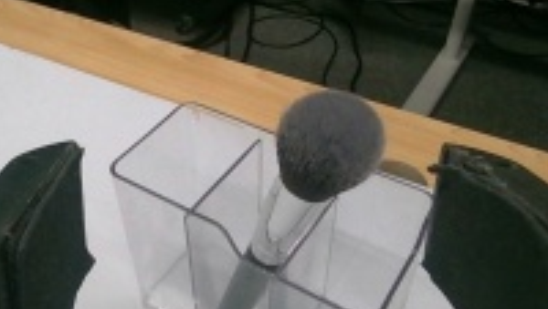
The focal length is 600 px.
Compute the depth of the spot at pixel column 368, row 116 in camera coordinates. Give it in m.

About 0.192 m.

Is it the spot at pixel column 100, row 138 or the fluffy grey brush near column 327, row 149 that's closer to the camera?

The fluffy grey brush near column 327, row 149 is closer to the camera.

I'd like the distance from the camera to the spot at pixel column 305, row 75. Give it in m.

About 1.722 m.

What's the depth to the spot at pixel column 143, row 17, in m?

The camera is 1.766 m from the spot at pixel column 143, row 17.

